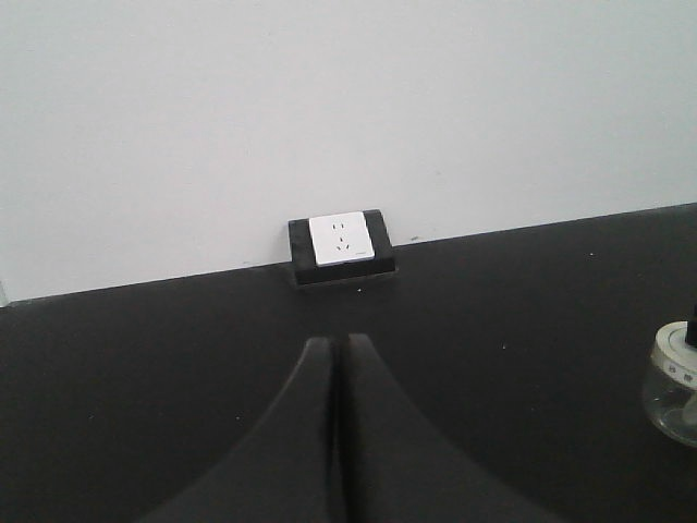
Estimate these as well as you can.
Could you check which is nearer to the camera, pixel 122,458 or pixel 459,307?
Pixel 122,458 sits closer.

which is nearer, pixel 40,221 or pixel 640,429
Pixel 640,429 is nearer.

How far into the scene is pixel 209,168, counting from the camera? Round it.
It's 0.77 meters away.

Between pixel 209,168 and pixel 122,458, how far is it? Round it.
roughly 0.41 meters

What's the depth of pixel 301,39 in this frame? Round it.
Estimated at 0.73 meters.

